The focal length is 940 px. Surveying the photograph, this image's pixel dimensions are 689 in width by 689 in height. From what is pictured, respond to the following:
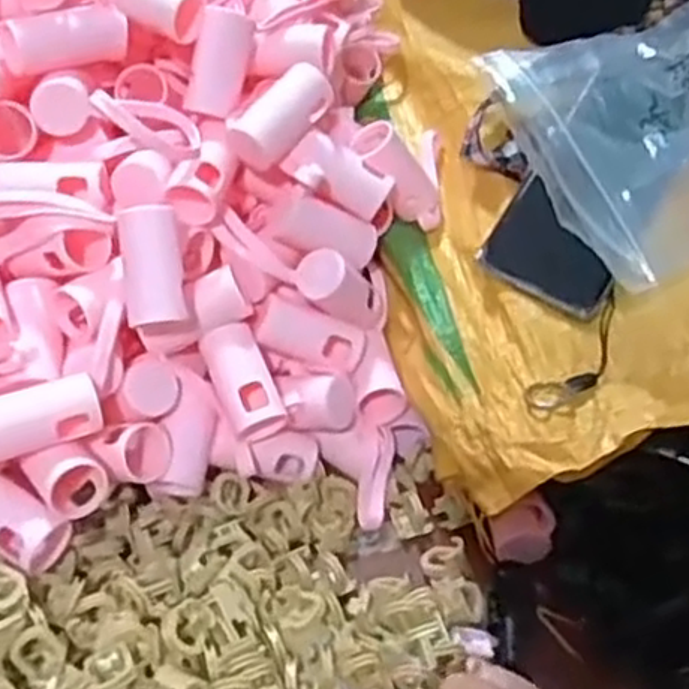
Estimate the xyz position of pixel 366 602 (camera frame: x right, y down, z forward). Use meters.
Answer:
(0.011, 0.136, 0.505)

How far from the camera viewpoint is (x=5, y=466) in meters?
0.49

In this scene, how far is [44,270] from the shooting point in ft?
1.68

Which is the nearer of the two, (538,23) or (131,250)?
(131,250)

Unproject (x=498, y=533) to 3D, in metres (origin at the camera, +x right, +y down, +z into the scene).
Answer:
(0.086, 0.106, 0.533)

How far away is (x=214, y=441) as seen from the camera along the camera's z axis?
0.54m

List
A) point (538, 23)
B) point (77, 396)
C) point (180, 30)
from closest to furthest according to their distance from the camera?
point (77, 396) < point (180, 30) < point (538, 23)

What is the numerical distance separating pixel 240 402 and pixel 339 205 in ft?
0.44

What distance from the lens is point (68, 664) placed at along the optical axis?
459mm

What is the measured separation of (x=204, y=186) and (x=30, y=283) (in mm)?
108

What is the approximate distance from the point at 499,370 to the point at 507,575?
114mm

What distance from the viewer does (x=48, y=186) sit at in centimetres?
50.0

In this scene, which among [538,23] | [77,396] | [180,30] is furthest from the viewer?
[538,23]

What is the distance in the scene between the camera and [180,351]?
53.2 centimetres

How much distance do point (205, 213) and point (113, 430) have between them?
129 mm

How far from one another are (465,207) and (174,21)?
0.21m

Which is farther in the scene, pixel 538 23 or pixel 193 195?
pixel 538 23

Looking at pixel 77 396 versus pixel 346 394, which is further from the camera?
pixel 346 394

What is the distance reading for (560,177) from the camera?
51.4cm

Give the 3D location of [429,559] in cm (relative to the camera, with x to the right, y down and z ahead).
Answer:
(4.7, 11.9, 53.1)

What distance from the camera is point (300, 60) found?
21.41 inches

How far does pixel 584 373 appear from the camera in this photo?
51.5 centimetres

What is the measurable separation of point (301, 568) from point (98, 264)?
0.20 m
